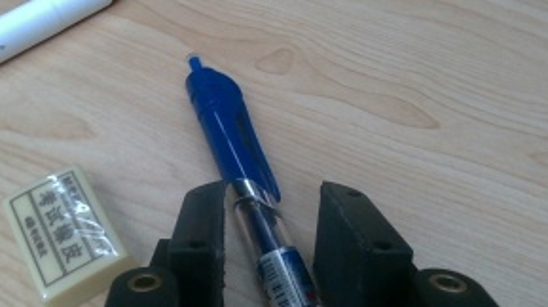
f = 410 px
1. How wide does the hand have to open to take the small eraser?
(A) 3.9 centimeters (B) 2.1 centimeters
(B) 2.1 centimeters
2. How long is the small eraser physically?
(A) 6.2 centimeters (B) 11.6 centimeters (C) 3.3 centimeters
(C) 3.3 centimeters
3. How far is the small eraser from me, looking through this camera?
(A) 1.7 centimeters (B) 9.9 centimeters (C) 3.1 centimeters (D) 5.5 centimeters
(B) 9.9 centimeters
